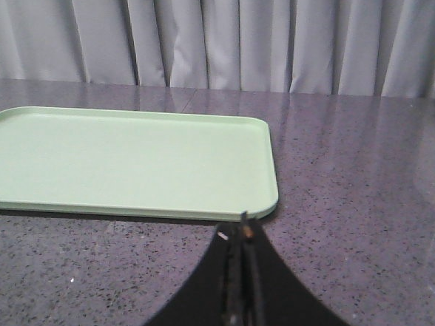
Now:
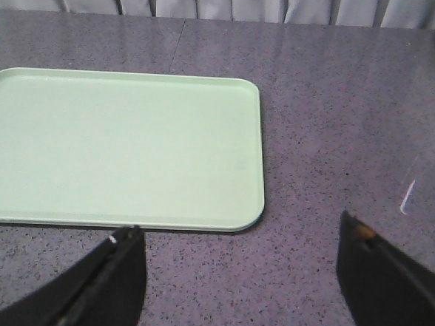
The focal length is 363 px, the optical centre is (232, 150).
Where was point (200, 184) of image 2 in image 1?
[207, 187]
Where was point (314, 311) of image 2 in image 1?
[347, 295]
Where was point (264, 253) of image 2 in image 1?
[280, 243]
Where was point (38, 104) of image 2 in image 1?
[47, 131]
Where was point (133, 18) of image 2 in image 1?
[148, 87]
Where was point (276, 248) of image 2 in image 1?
[294, 239]
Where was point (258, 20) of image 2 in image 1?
[264, 90]
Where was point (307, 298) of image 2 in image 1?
[336, 283]
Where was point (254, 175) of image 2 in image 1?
[266, 182]
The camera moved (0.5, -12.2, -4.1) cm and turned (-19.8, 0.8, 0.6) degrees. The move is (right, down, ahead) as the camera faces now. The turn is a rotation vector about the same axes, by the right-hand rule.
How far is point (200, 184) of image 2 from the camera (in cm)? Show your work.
Same point in image 1: (207, 187)
Lens distortion: small
Without the rotation = (207, 187) rotated by (19.8, -0.8, -0.6) degrees = (201, 60)
Disparity in y = 60 - 184 = -124 px
Pixels from centre = 60 - 150 = -90 px
Depth = (focal length * move down - pixels from centre * move ahead) / disparity = (363 * (-12.2) - (-90) * (-4.1)) / (-124) = (-4428.6 - 369) / (-124) = -4797.6 / (-124) = 38.7 cm
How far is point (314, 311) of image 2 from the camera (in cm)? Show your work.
Same point in image 1: (347, 295)
Lens distortion: small
Without the rotation = (347, 295) rotated by (19.8, -0.8, -0.6) degrees = (334, 161)
Disparity in y = 161 - 311 = -150 px
Pixels from centre = 161 - 150 = 11 px
Depth = (focal length * move down - pixels from centre * move ahead) / disparity = (363 * (-12.2) - 11 * (-4.1)) / (-150) = (-4428.6 - (-45.1)) / (-150) = -4383.5 / (-150) = 29.2 cm
